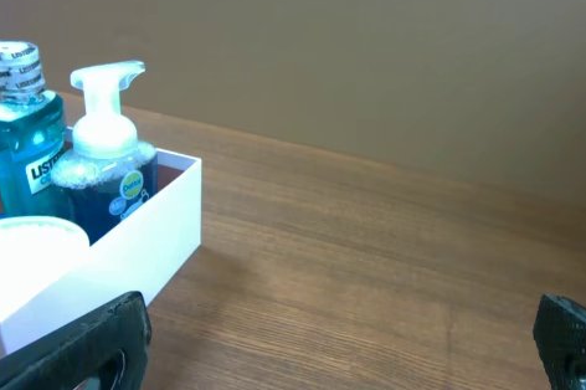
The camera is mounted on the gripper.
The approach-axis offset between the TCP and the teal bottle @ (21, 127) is 7.4 inches.
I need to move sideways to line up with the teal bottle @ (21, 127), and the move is 9.1 inches to the left.
